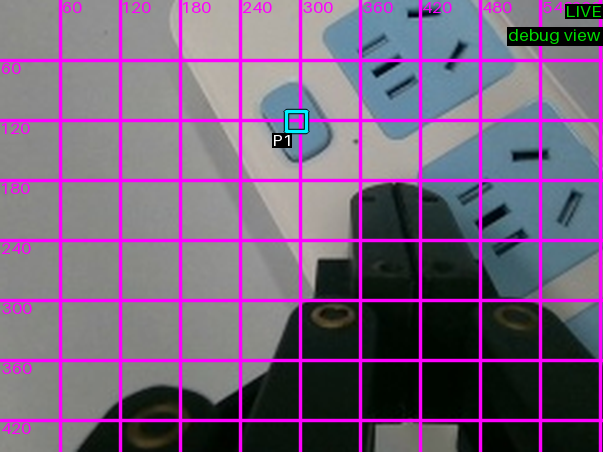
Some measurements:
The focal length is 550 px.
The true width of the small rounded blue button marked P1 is 1.2 cm.
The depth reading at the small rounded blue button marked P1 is 12.5 cm.
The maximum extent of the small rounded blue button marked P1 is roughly 1.9 cm.
